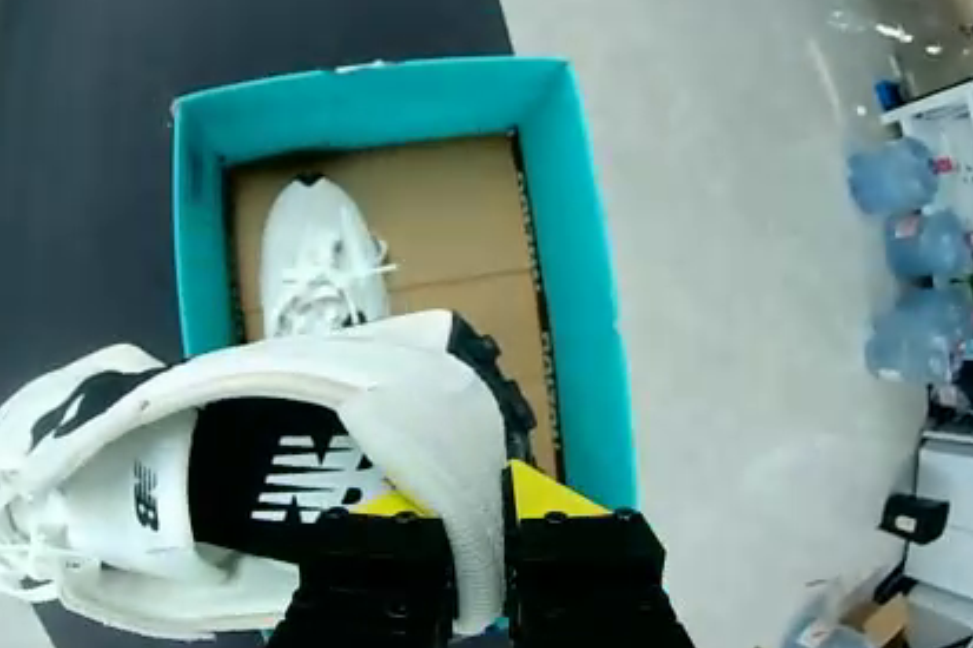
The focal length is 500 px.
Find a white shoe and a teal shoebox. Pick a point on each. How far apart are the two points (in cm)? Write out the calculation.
White shoe: at (321, 250), depth ≈ 36.4 cm
Teal shoebox: at (524, 97), depth ≈ 39.6 cm
Difference in the image plane ≈ 20.3 cm
Depth difference = 39.6 − 36.4 = 3.2 cm
Total distance = √(difference in the image plane² + depth difference²) = √(20.3² + 3.2²) = 20.6 cm
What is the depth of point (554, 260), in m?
0.419
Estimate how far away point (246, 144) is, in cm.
37.5
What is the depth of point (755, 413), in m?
1.472
